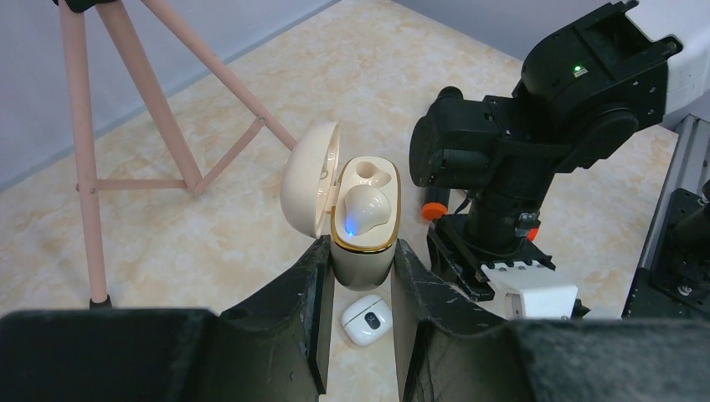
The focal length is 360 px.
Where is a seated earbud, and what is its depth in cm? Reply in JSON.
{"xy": [368, 208], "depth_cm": 11.2}
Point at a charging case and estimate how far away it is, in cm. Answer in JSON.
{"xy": [314, 193], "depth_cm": 10.8}
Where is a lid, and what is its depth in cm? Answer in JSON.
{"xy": [311, 165], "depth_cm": 11.3}
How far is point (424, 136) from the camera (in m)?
0.276
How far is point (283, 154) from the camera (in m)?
0.533
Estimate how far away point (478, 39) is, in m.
0.814
